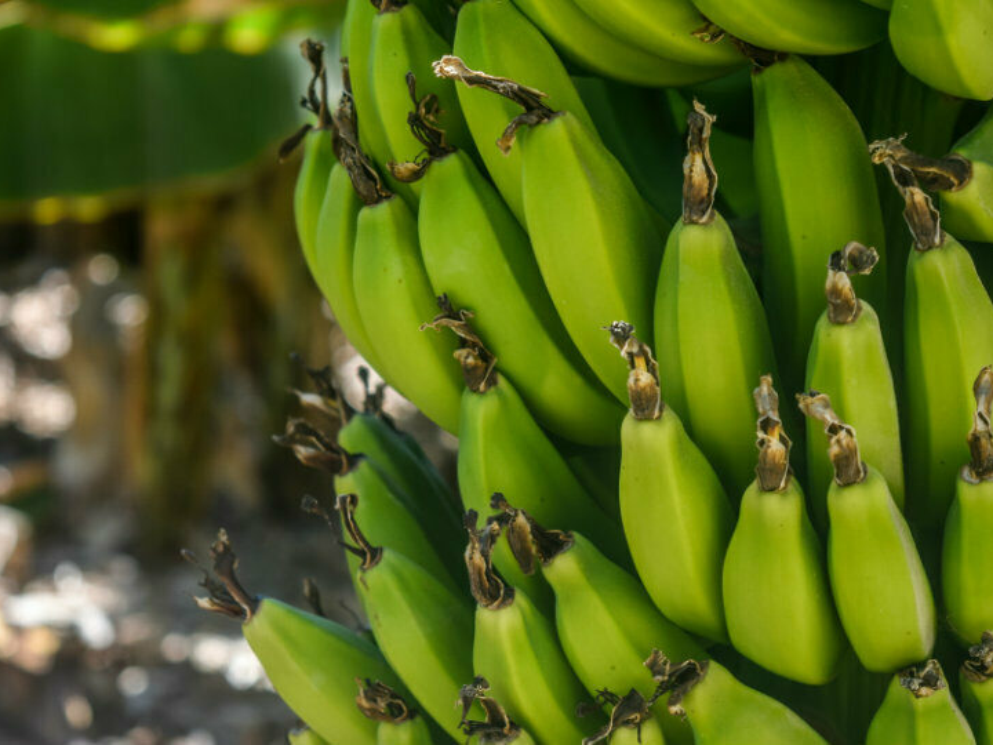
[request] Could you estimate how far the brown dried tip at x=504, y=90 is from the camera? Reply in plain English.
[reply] The distance from the camera to the brown dried tip at x=504, y=90 is 0.589m.
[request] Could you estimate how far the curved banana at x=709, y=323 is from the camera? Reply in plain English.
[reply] The distance from the camera to the curved banana at x=709, y=323 is 0.584m.
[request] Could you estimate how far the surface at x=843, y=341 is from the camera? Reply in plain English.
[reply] The distance from the camera to the surface at x=843, y=341 is 0.566m.
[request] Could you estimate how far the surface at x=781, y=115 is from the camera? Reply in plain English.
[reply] The distance from the camera to the surface at x=781, y=115 is 0.607m.
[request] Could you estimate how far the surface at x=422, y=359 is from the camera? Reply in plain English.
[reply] The distance from the camera to the surface at x=422, y=359 is 0.655m.
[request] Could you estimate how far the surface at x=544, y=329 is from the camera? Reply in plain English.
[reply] The distance from the camera to the surface at x=544, y=329 is 0.640m.
